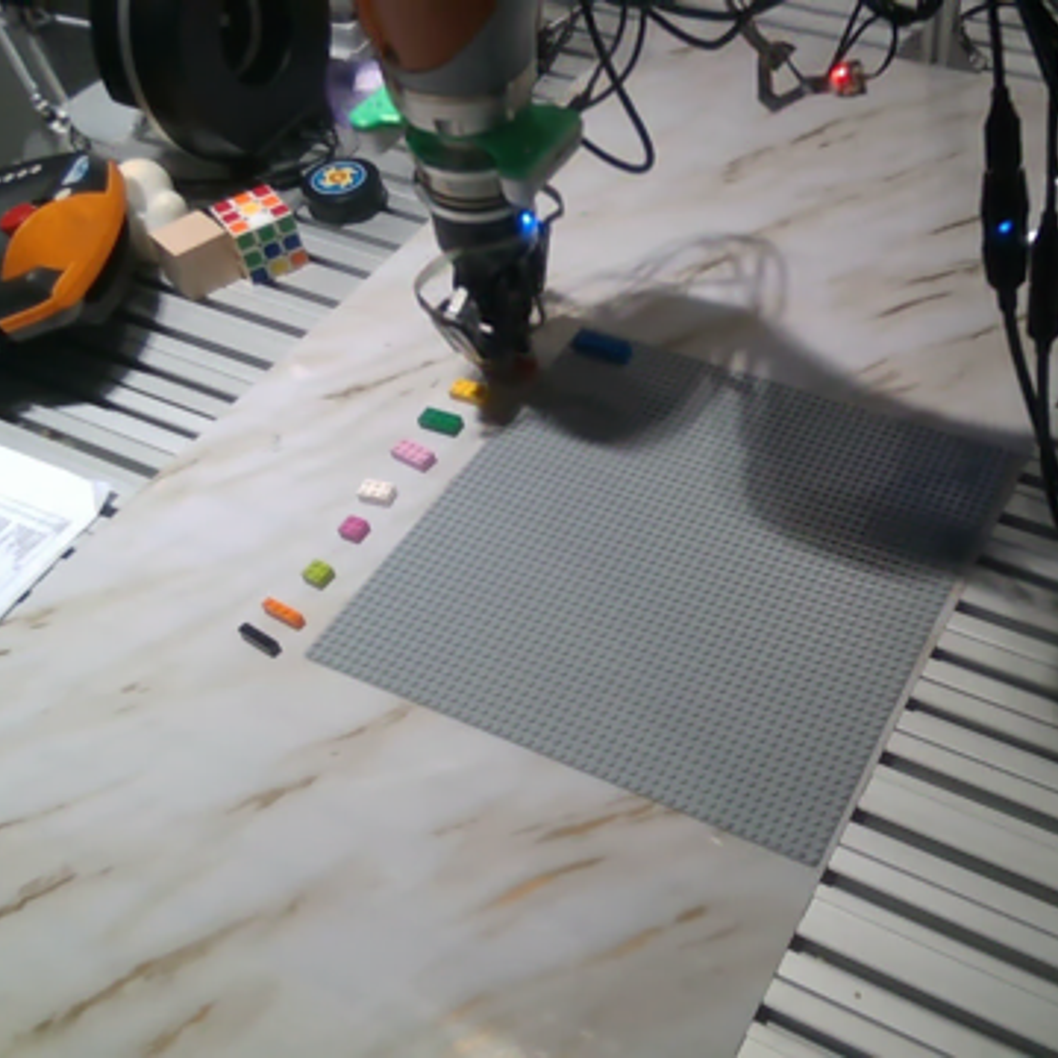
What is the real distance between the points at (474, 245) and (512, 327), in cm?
14.2
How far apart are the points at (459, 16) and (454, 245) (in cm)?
20.4
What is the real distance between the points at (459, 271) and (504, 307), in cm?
5.2
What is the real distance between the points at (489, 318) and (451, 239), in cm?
8.2
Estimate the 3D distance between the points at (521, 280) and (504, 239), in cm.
7.9
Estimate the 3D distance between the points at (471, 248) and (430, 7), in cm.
20.8
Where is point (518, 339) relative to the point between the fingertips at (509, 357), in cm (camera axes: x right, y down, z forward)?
0.6, -1.5, 0.6
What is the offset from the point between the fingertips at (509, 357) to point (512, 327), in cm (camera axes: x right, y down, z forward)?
0.3, -2.4, -0.2
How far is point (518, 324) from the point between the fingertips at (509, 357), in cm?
2.8
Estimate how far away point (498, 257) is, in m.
0.983
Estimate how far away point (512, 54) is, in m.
0.856
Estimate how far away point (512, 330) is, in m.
1.112
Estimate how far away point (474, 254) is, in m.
0.979
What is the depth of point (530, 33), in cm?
86.5
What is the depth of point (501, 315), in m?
1.039
